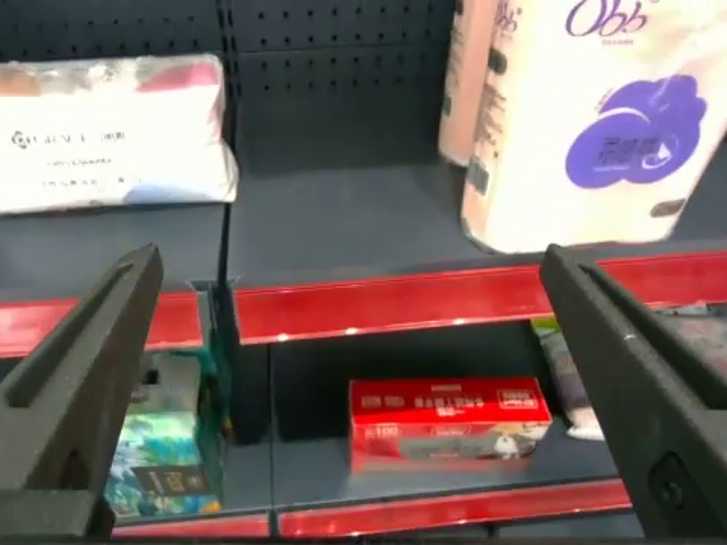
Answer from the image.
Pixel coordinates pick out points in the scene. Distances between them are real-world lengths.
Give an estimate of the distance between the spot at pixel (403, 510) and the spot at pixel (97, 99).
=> Around 574mm.
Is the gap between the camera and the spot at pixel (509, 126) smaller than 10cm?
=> no
